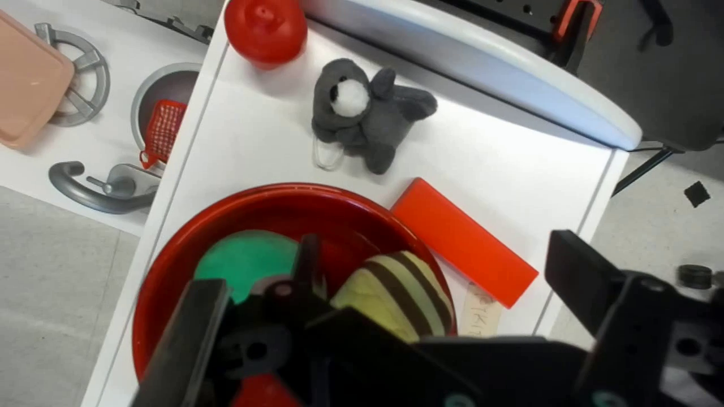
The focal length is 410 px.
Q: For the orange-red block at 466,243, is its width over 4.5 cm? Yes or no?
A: no
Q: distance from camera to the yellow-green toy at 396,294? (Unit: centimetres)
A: 17.8 cm
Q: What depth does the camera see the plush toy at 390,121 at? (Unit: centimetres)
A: 22.1 cm
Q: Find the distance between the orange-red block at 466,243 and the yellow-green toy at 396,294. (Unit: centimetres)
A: 8.3 cm
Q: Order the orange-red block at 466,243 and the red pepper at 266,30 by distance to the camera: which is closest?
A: the red pepper
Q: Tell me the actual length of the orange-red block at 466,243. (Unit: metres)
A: 0.094 m
